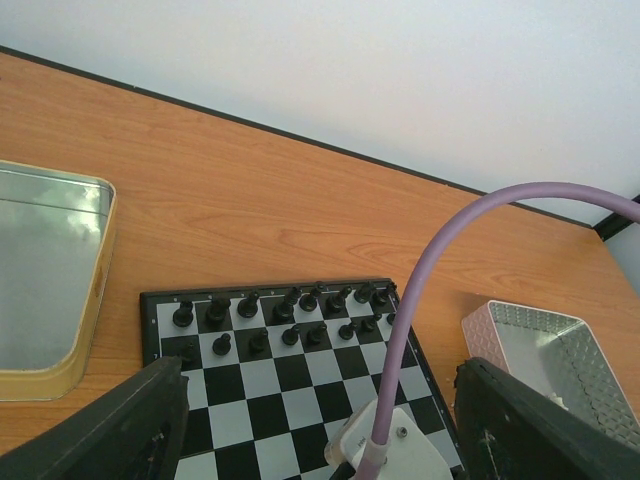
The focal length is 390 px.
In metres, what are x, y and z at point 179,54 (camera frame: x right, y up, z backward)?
(-0.188, 0.255, -0.530)

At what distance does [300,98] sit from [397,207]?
221 mm

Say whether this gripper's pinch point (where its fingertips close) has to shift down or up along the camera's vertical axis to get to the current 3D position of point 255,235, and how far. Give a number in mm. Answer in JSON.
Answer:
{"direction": "up", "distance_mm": 41}

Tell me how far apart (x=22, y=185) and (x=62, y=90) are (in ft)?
0.650

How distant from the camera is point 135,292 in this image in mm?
361

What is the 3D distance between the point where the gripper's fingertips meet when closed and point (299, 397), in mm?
269

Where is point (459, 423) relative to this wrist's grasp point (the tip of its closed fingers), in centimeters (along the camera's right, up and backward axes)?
(3.2, -0.8, 0.3)

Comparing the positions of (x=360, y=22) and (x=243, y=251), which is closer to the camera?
(x=243, y=251)

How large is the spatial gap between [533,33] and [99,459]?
0.655 metres

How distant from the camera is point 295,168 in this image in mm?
559

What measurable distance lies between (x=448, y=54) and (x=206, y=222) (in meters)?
0.407

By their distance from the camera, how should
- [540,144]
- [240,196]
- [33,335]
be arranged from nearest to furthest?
[33,335] → [240,196] → [540,144]

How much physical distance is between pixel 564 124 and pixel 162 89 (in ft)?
2.119

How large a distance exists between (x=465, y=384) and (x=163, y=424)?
2.63 inches

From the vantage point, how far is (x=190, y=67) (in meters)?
0.546

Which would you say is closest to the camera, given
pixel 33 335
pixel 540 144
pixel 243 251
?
pixel 33 335

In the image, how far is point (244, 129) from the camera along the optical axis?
1.863 feet

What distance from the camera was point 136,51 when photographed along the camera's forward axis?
0.524 metres

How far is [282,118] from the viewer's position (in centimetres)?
61.8

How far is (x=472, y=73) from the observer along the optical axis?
57.2cm

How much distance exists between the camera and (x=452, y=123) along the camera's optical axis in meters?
0.639

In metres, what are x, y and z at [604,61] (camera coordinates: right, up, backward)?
(0.420, 0.262, -0.565)

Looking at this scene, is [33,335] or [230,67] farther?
[230,67]

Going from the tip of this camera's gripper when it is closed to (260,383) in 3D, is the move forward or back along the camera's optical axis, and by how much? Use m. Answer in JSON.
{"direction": "forward", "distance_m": 0.243}

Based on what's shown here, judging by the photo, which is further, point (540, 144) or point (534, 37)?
point (540, 144)

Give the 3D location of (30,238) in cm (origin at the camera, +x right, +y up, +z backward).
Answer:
(-26.1, 0.2, -35.3)

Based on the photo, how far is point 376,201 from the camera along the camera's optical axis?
1.914 ft
